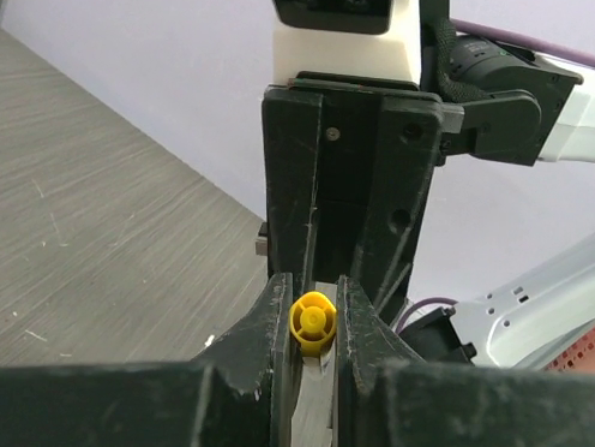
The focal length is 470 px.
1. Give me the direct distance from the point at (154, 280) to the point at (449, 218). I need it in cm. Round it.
44cm
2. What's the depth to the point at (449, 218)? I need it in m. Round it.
0.71m
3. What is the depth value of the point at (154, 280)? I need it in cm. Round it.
49cm
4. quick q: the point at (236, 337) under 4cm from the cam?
nope
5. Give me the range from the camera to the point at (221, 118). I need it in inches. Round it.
29in
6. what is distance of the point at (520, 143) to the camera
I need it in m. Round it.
0.25m
